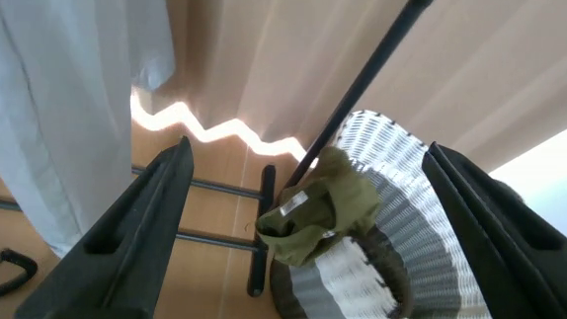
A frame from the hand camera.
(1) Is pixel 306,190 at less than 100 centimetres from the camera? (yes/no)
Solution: Yes.
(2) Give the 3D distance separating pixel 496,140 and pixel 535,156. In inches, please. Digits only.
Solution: 4.3
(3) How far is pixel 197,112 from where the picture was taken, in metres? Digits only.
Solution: 0.960
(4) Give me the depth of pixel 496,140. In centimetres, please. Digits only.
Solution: 97.5
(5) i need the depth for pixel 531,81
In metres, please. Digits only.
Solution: 0.772
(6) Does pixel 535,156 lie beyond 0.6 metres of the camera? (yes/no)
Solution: Yes.
